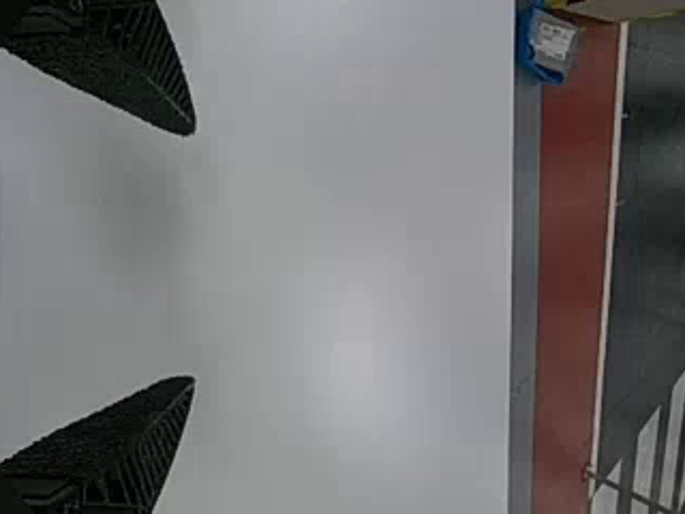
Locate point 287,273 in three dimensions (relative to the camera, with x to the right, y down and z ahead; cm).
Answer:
(-3.4, 1.0, 29.6)

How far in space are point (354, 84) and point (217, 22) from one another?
0.309 feet

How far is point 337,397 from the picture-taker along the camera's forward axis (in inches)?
13.34

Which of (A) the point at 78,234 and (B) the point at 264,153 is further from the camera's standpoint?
(B) the point at 264,153

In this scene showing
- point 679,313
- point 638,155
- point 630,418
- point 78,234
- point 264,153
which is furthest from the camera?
point 679,313

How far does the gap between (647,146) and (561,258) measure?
51.65 inches

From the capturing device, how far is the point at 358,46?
301mm

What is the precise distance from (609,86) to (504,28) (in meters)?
2.508

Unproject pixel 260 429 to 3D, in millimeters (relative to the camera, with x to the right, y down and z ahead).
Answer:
(-52, 110, 301)

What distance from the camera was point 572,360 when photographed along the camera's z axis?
257.6cm

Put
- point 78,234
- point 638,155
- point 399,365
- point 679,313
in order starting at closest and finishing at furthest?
point 78,234 < point 399,365 < point 638,155 < point 679,313

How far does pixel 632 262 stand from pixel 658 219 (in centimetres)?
53.5

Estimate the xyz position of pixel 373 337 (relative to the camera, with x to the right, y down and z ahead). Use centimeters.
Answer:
(2.4, 6.1, 35.2)

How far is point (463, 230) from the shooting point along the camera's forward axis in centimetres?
39.9

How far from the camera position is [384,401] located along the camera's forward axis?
1.212 ft

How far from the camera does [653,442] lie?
159.89 inches

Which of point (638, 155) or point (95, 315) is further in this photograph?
point (638, 155)

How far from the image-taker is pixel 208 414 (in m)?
0.276

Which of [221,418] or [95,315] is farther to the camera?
[221,418]

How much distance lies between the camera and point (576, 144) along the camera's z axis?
7.354 ft

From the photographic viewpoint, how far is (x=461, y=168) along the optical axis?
0.385 m

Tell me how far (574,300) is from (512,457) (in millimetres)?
905

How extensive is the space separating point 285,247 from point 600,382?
10.762 feet
